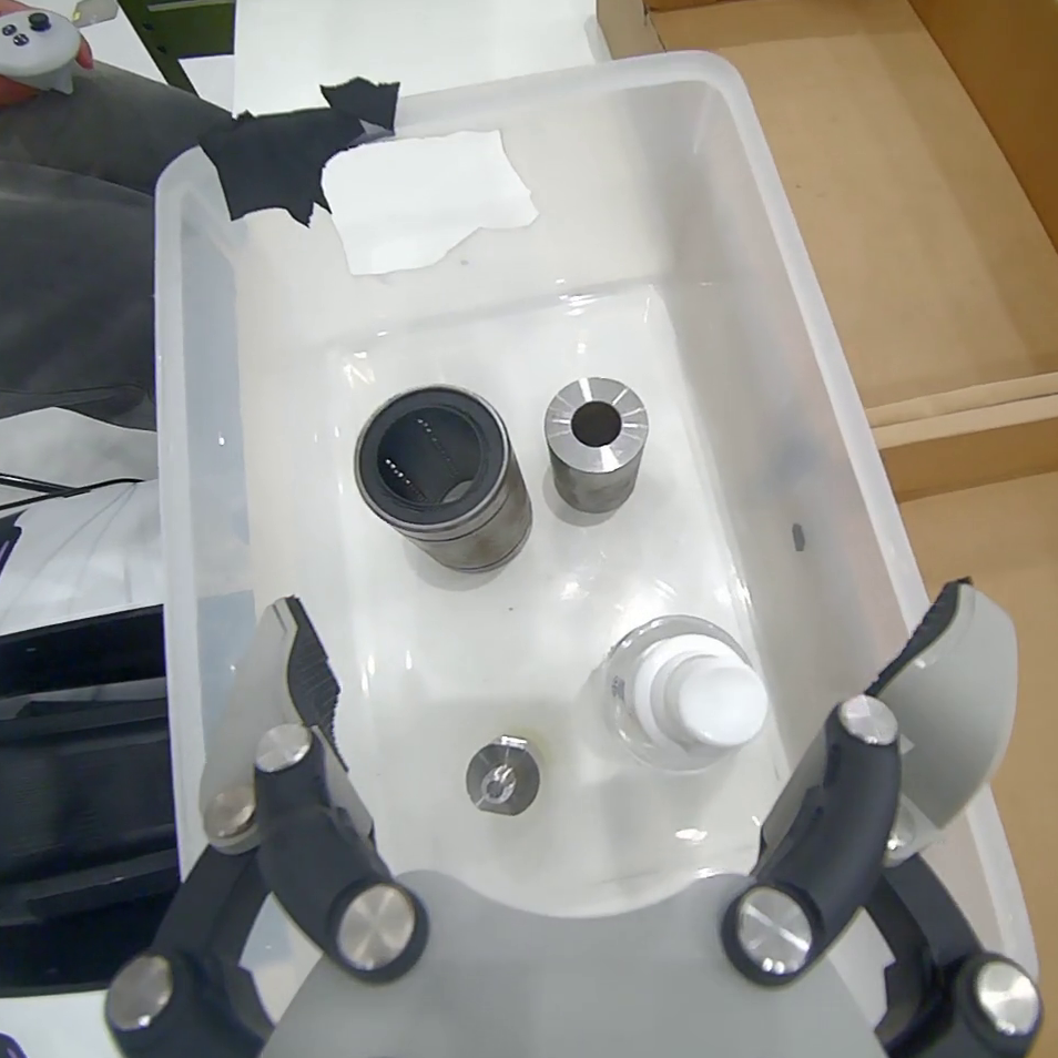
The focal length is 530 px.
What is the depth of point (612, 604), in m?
0.23
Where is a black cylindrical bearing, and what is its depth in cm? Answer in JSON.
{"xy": [443, 477], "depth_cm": 22.2}
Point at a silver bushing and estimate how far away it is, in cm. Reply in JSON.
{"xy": [597, 445], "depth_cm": 20.6}
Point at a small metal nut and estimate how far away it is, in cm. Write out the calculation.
Position in the image: (502, 781)
Edge pixels: (502, 736), (502, 814)
Apparent size = 814 - 736 = 78 px
Real size ≈ 2.5 cm
Depth = focal length × real size / apparent size = 530 × 2.5 / 78 = 17.0 cm
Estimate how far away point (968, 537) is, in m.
0.23
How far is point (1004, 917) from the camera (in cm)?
11.7
